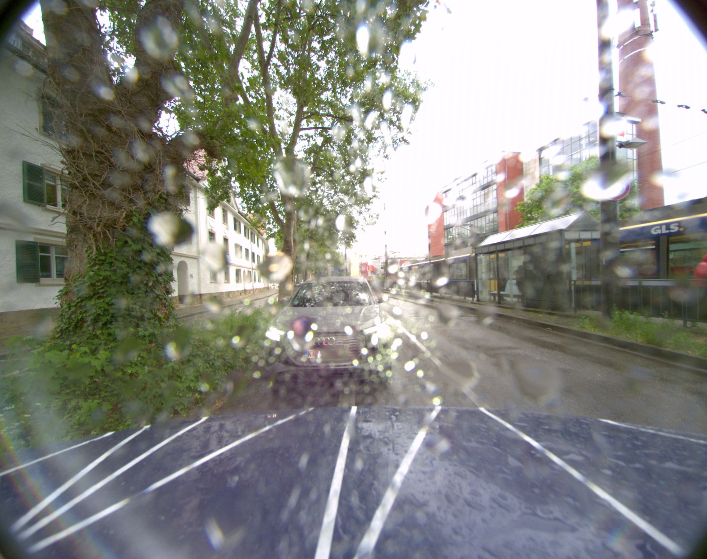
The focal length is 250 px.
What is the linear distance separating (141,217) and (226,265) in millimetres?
24315

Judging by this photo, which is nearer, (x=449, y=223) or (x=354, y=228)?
(x=354, y=228)

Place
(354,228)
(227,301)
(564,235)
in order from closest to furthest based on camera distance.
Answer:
(564,235) < (354,228) < (227,301)

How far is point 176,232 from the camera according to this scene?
3806mm

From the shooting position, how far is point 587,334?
233 inches

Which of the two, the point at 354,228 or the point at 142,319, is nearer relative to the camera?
the point at 142,319

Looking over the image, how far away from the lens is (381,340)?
3.40m

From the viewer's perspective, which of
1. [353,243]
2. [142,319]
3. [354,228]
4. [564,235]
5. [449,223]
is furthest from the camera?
[449,223]

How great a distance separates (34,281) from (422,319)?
14688 millimetres

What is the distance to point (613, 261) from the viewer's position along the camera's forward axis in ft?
28.1

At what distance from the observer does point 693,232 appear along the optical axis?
6.73m

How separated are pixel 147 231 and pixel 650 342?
8396 mm

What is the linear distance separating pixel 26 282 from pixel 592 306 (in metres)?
18.6

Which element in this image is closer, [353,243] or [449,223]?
[353,243]

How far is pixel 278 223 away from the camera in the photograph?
1262cm

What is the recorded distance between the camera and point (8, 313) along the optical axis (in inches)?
337

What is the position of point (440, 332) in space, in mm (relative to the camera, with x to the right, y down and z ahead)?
(2569, 1504, 7450)

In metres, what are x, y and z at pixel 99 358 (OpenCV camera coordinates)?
(-2.74, 0.82, 2.67)

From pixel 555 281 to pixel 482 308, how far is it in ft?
11.0

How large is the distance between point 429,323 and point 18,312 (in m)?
14.6

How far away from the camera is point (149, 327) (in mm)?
3209

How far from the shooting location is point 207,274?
2107 centimetres

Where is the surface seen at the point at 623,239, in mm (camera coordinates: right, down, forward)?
(8955, -1425, 8263)
